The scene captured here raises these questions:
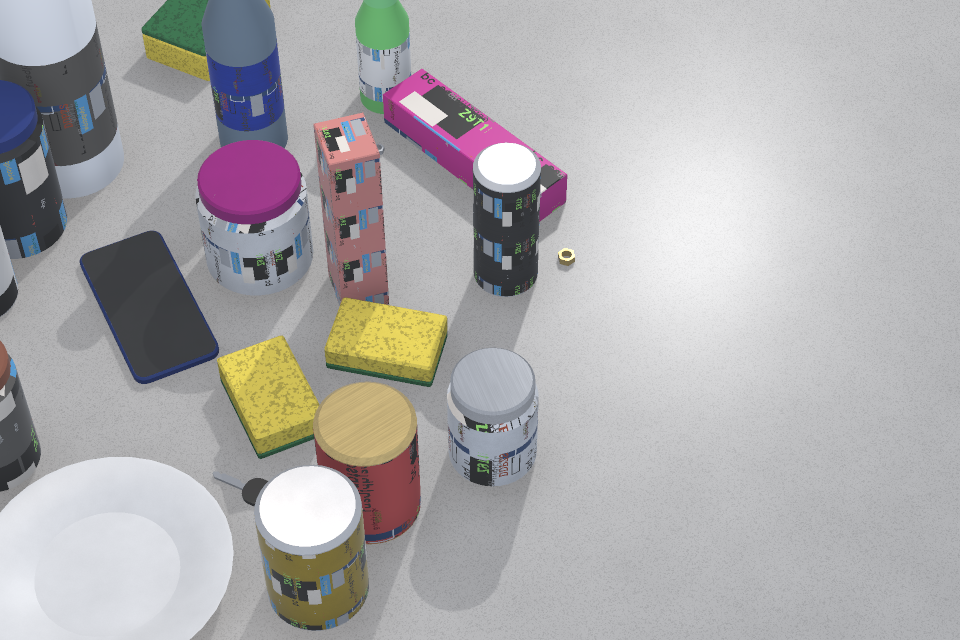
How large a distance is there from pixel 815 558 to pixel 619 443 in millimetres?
175

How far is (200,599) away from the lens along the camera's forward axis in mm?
1373

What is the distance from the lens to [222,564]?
1.388 m

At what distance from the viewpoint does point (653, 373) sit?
1.518m

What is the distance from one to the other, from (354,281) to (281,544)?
301mm

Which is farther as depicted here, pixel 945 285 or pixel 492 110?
pixel 492 110

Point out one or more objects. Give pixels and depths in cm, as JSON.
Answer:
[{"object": "key", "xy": [246, 488], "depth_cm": 144.6}, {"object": "jar", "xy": [492, 417], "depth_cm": 137.9}]

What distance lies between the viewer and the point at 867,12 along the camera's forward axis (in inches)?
70.29

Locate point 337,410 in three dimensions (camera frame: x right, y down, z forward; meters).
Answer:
(-0.102, 0.064, 1.359)

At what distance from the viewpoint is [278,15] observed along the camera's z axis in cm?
178.5

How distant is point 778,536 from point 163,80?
0.706 metres

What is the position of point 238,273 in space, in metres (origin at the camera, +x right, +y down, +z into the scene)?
(-0.195, -0.038, 1.543)

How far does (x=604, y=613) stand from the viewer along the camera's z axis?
54.34 inches

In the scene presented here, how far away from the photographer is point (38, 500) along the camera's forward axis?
1426mm

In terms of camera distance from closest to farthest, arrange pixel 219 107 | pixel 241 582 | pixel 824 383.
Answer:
1. pixel 241 582
2. pixel 824 383
3. pixel 219 107

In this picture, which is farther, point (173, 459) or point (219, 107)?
point (219, 107)

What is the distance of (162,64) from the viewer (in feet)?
5.722

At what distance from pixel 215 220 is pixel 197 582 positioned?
0.972 feet
